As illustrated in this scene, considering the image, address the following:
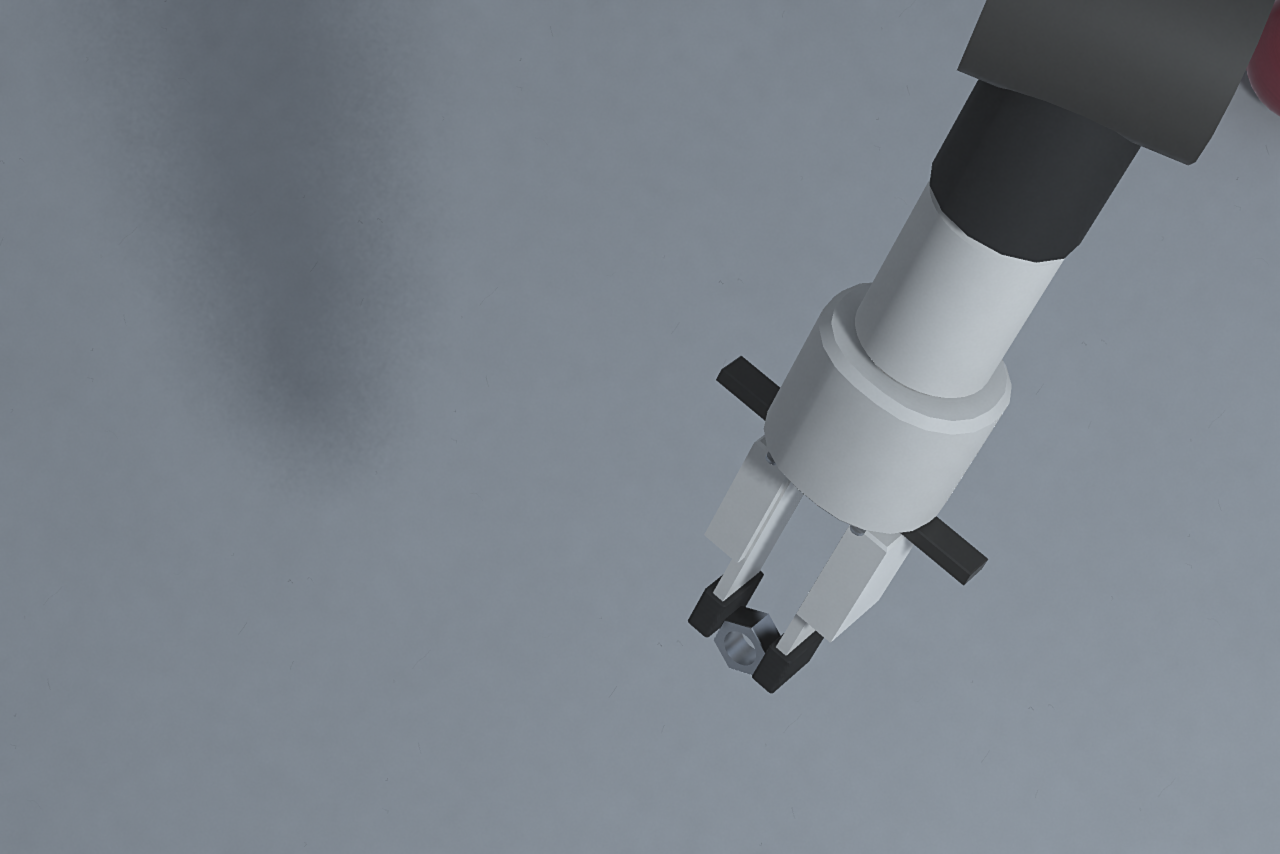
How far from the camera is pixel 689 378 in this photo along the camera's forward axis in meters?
1.189

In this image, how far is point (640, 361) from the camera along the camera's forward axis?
3.905ft

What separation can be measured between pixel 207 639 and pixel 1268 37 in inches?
22.62

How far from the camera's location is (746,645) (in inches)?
33.00

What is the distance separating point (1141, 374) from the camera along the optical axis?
46.86 inches

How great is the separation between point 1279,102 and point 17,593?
64.1cm

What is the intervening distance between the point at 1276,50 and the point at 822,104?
0.709 feet

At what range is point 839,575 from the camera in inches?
30.42

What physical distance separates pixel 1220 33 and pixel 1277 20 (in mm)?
576

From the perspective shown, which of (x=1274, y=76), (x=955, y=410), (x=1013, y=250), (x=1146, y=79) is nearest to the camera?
(x=1146, y=79)

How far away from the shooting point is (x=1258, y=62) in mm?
1170

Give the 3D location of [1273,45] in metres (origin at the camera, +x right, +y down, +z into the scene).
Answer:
(0.297, -0.179, 1.161)

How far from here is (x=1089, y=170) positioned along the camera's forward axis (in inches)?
25.86

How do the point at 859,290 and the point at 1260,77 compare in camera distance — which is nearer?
the point at 859,290

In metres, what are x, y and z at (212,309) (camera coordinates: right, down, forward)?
(-0.206, -0.057, 1.194)

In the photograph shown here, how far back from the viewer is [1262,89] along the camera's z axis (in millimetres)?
1175

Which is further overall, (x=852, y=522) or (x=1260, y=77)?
(x=1260, y=77)
